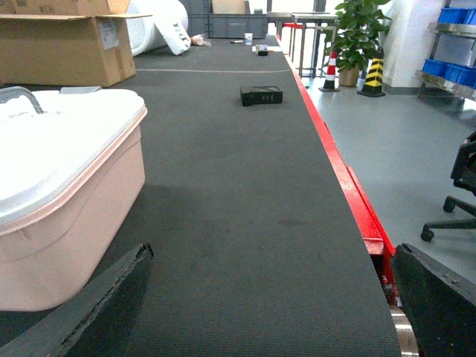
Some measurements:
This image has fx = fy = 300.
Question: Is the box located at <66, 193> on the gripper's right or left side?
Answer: left

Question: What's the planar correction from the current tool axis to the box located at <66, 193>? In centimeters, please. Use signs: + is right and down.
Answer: [-16.7, 6.6]

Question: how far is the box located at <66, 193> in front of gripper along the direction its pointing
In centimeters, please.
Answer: 14.2

